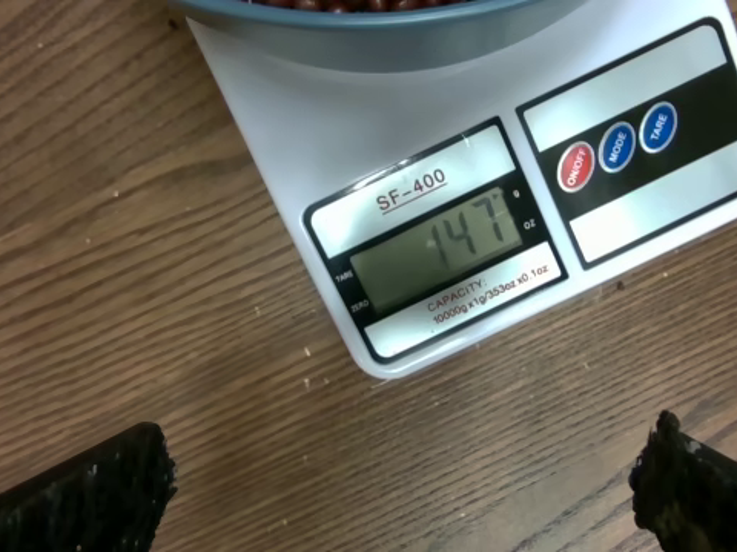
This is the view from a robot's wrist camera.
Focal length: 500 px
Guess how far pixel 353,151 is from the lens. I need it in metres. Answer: 0.155 m
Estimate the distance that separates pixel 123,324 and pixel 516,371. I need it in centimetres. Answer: 14.0 cm
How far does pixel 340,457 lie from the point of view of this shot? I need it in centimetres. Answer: 17.8 cm
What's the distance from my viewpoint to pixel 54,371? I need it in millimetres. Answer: 187 mm
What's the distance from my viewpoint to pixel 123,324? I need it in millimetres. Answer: 185 mm
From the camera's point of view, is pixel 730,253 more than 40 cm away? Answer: no
